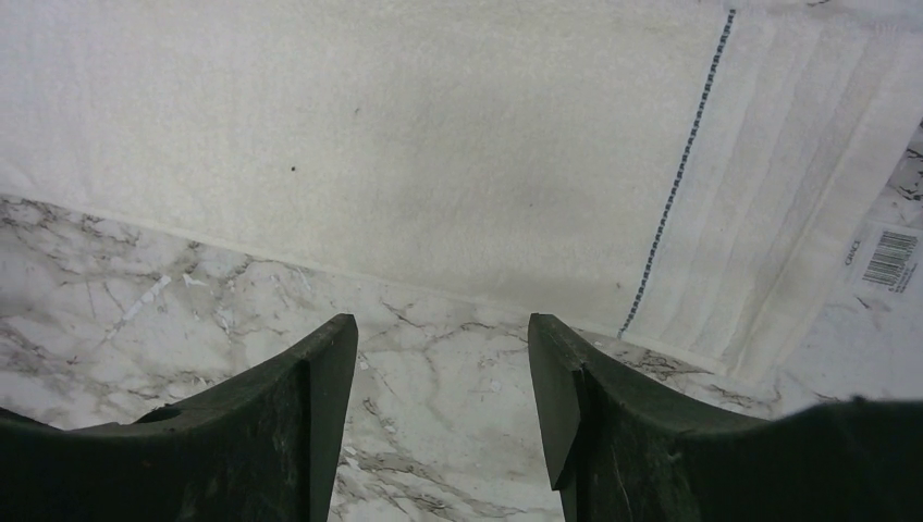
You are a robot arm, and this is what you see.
Seen from the wrist camera, the towel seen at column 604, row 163 is offset from the fingertips by 7.3 centimeters right.
To be level with the towel, the gripper must still advance 9.4 centimeters.
